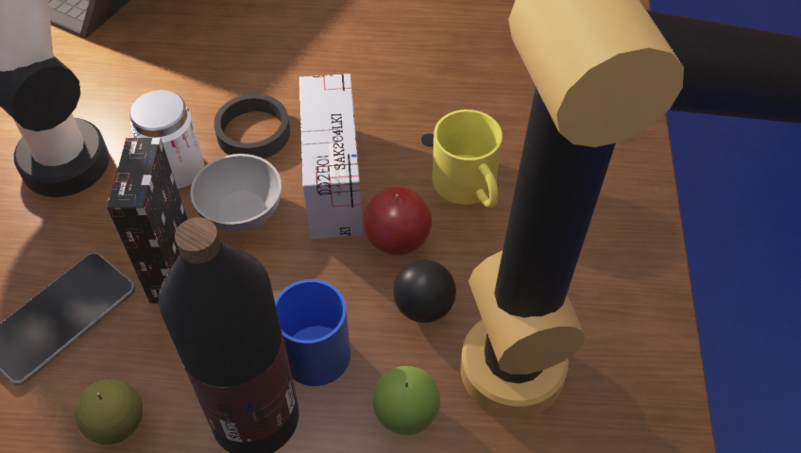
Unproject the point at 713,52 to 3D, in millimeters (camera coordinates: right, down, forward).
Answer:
(202, -112, 562)

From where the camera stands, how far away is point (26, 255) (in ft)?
3.253

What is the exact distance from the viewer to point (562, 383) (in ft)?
2.824

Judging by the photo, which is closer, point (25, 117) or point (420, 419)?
point (420, 419)

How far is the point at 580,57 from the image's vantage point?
1.661ft

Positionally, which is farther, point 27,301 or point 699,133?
point 699,133

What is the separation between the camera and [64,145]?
1.009 metres

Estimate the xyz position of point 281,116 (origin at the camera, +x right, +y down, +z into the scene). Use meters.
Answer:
(-0.151, -0.139, 1.099)

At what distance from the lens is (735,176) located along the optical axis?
1.905 m

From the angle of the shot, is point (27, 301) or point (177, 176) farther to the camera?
point (177, 176)

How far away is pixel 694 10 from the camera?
2.231m

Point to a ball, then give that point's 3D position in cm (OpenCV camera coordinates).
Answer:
(424, 291), at (2.5, 6.6, 88.9)

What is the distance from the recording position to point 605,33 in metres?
0.505

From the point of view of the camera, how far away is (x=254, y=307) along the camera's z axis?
66.9cm

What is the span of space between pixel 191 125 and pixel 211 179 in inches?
2.67

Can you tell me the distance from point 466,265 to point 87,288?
1.372 feet

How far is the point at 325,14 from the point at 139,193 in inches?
20.19

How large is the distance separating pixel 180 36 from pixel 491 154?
1.654 feet

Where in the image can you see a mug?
(469, 142)
